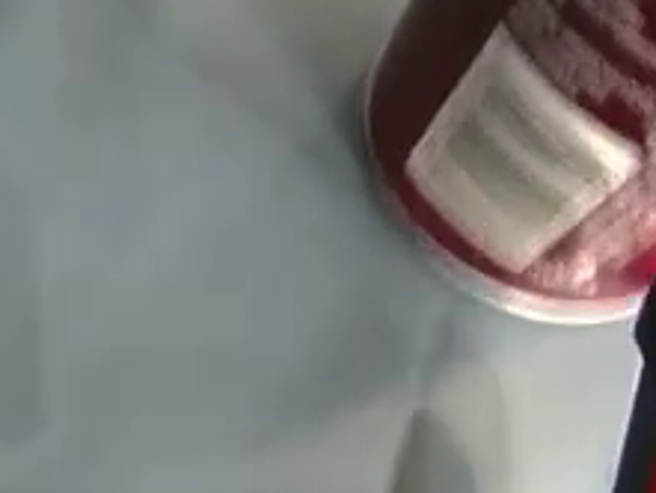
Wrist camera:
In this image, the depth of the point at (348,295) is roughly 15.8cm.
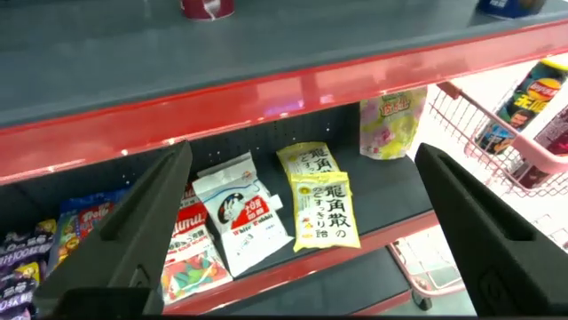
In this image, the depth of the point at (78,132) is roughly 23.1cm.
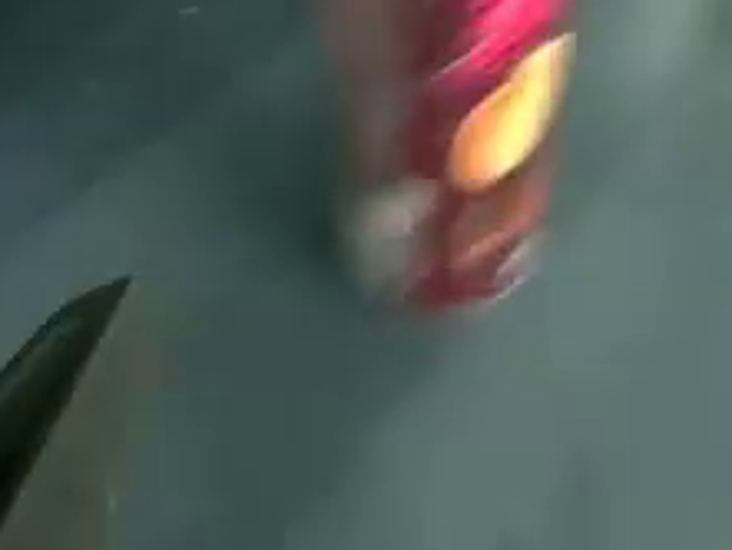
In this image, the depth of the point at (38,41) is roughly 37.4cm.
